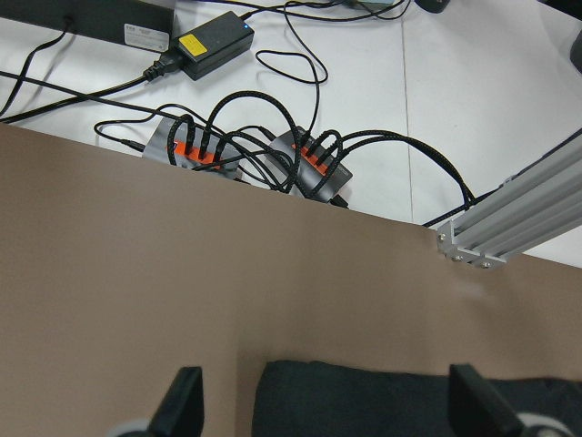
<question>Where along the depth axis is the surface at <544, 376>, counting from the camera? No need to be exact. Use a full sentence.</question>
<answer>The range from the camera to the surface at <544, 376> is 420 millimetres.</answer>
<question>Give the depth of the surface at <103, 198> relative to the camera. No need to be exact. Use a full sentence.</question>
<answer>The camera sees the surface at <103, 198> at a depth of 350 millimetres.</answer>
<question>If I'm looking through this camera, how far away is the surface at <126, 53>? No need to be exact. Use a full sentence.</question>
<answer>The photo places the surface at <126, 53> at a depth of 533 millimetres.</answer>
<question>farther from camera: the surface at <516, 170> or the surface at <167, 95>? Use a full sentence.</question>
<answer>Of the surface at <516, 170> and the surface at <167, 95>, the one sitting further away is the surface at <516, 170>.</answer>
